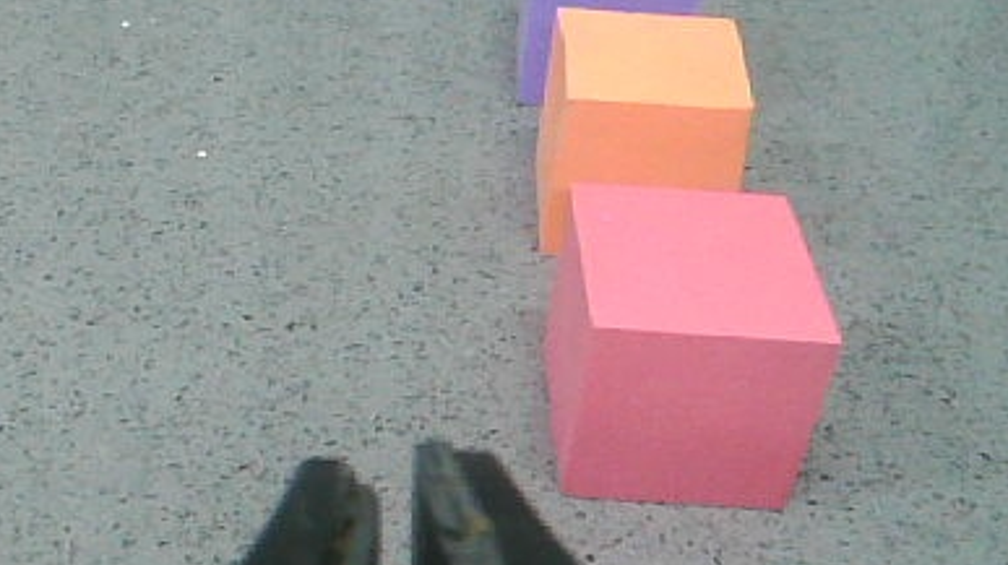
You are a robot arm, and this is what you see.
Which is nearer in depth, the orange cube @ (x=647, y=102) or the red-pink cube @ (x=694, y=342)? Answer in a sentence.
The closer one is the red-pink cube.
Hey, how wide's the red-pink cube @ (x=694, y=342)? No need to be exact. Answer in a sentence.
That'd be about 8 cm.
